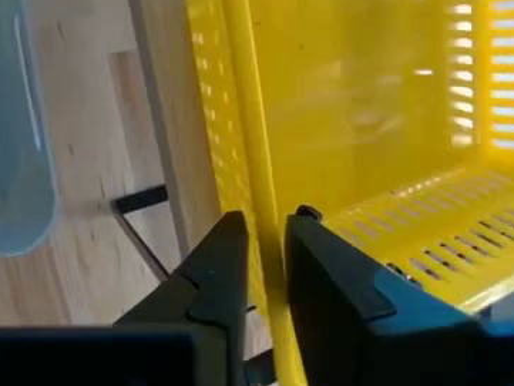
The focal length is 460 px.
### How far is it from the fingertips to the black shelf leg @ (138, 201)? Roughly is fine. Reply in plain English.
The gap is 20 centimetres.

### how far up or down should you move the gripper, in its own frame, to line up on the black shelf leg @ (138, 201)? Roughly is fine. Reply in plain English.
Move the gripper 8 centimetres down.

